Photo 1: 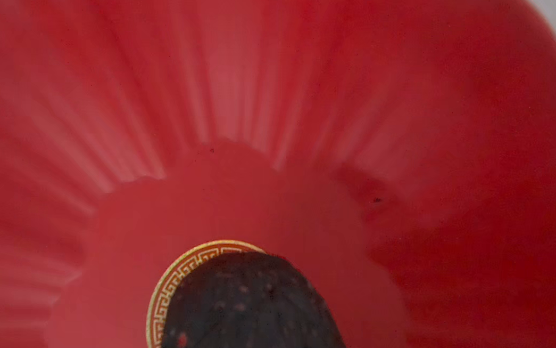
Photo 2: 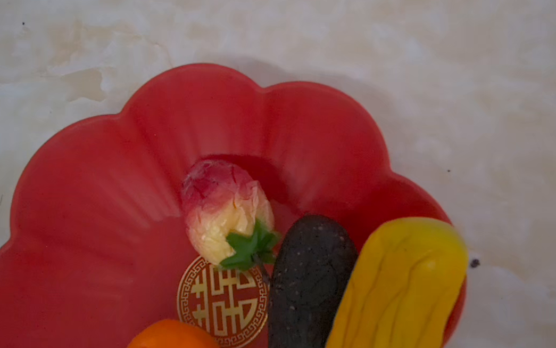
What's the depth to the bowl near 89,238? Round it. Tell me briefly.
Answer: Somewhere near 22 cm.
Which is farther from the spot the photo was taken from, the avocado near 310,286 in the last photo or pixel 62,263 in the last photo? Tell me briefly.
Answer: Pixel 62,263 in the last photo is further.
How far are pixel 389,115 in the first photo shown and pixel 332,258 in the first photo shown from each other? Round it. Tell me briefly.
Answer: Straight line: 5 cm.
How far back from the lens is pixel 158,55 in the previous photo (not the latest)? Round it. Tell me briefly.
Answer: It's roughly 13 cm from the lens.
